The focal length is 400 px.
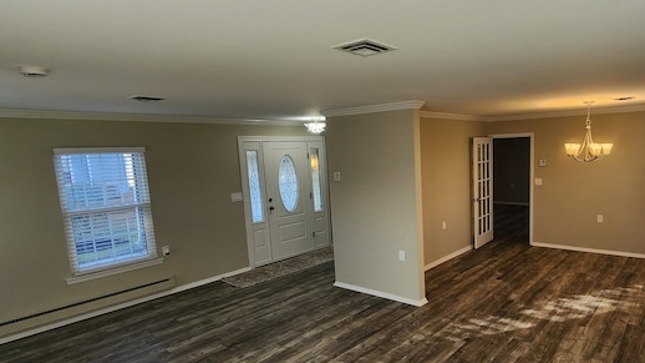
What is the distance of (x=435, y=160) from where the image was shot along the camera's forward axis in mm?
5862

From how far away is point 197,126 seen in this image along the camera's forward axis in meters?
5.72

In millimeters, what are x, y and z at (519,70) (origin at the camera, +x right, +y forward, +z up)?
(1335, 2646, 747)

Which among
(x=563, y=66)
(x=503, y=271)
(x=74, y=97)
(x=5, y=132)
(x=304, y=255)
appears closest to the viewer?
(x=563, y=66)

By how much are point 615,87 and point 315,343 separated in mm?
3715

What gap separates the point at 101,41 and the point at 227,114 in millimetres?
3563

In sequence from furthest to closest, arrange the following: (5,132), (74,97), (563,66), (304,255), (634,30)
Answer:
(304,255) → (5,132) → (74,97) → (563,66) → (634,30)

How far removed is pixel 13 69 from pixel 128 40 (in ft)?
3.29

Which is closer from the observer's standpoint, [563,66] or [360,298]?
[563,66]

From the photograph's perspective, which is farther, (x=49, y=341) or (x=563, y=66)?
(x=49, y=341)

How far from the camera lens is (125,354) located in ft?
12.8

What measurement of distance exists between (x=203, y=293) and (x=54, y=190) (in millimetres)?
2125

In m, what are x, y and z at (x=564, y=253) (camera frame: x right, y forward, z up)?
(3.89, 6.12, -1.16)

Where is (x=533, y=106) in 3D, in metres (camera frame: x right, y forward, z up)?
(2.82, 5.19, 1.00)

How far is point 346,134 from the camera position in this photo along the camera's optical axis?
16.2ft

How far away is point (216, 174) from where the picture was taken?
5.92 meters

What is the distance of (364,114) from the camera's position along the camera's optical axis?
15.5ft

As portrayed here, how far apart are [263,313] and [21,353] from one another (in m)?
2.33

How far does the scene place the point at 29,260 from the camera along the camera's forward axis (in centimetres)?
442

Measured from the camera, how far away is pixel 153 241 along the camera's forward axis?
5.31 meters

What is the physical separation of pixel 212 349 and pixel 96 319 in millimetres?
1841

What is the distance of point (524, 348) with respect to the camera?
3401 millimetres

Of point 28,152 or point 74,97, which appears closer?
point 74,97
